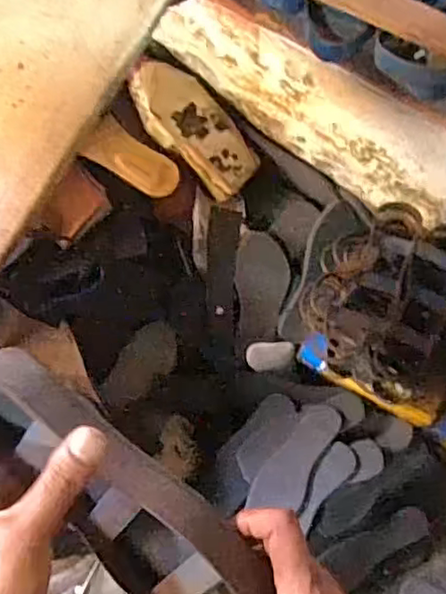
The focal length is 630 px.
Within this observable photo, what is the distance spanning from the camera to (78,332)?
102.7 cm

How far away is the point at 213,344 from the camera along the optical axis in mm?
1121

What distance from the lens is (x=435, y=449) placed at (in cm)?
118.3

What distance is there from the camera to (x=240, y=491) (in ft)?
3.656

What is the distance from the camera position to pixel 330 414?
3.647ft

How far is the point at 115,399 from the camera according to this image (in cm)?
107.7

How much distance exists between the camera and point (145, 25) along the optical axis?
25.43 inches

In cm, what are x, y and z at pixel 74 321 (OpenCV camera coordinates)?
(-23.7, 4.0, 101.9)

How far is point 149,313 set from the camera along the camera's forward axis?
1.085m

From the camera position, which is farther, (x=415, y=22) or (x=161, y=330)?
(x=161, y=330)

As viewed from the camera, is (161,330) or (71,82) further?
(161,330)

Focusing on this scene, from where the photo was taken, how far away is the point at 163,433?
3.630ft

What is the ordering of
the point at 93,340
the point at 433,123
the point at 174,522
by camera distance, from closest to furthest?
the point at 174,522
the point at 433,123
the point at 93,340

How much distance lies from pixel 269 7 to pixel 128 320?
535 millimetres

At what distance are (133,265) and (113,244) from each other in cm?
4.9

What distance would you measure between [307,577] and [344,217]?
2.540 ft

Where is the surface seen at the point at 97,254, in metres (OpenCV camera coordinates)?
(-0.200, -0.067, 1.022)

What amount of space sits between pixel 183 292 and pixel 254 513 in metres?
0.724

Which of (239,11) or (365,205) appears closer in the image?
(239,11)

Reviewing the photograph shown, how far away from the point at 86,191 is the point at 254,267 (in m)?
0.310

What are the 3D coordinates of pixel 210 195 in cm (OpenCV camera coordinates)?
(-1.9, -16.8, 105.6)

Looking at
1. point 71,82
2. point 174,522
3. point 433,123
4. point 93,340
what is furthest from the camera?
point 93,340

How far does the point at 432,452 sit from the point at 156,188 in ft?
2.345
